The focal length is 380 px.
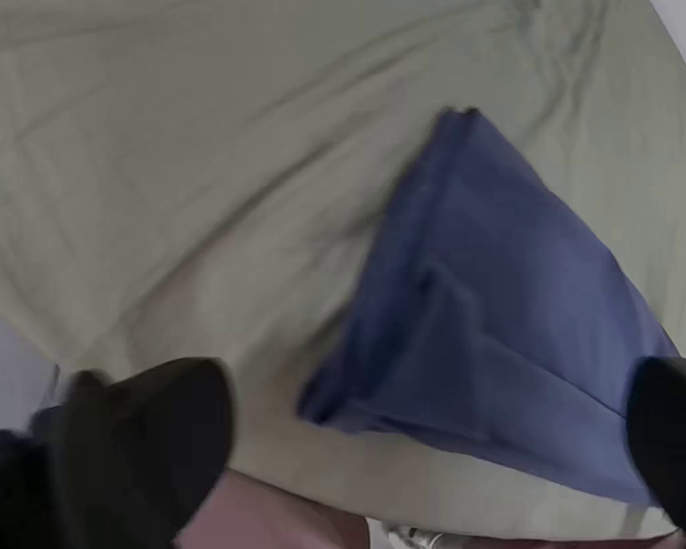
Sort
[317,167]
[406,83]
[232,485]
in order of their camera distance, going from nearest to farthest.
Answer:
1. [232,485]
2. [317,167]
3. [406,83]

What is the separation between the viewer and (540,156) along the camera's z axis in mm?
227

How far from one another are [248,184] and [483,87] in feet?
0.538

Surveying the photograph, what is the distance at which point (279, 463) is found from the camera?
5.35 inches

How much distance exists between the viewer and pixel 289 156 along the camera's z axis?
0.487 ft

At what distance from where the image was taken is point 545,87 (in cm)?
24.2

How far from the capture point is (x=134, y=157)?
0.122 meters

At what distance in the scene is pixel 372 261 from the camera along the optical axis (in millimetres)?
160

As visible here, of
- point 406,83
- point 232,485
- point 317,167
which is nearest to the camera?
point 232,485

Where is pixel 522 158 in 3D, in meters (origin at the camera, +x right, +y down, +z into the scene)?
(0.111, -0.070, 0.212)

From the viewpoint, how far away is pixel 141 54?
4.82 inches

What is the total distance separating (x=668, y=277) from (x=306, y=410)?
420mm

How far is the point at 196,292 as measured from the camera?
0.425 feet

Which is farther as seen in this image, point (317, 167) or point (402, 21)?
point (402, 21)

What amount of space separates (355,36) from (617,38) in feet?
1.511

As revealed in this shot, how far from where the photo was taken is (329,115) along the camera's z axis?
15.8 cm

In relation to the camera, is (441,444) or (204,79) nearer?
(204,79)

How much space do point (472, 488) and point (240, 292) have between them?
15.0cm

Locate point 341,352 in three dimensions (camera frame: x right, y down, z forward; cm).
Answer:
(-0.1, 3.0, 14.9)

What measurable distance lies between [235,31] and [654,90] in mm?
610

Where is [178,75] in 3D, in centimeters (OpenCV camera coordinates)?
(-6.8, -7.2, 13.0)

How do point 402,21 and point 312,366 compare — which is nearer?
point 312,366

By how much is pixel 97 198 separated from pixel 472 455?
0.194 meters
